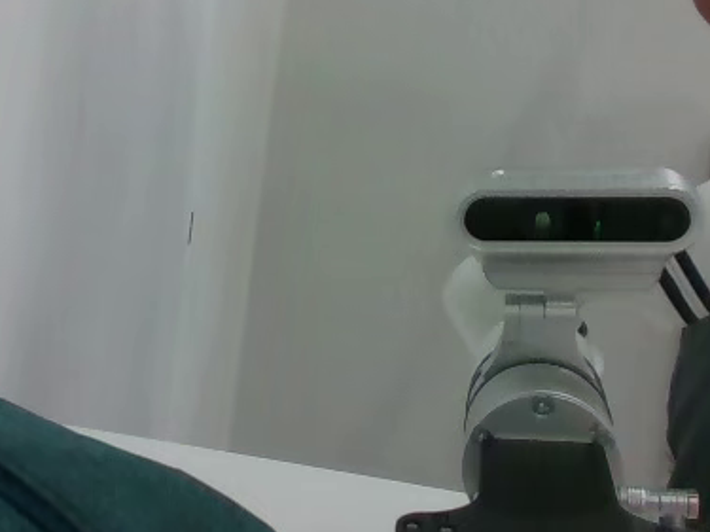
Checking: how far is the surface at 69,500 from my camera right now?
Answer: 25.2 centimetres
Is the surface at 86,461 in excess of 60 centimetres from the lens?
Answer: no
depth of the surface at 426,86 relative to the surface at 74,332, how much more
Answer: 73.5 centimetres
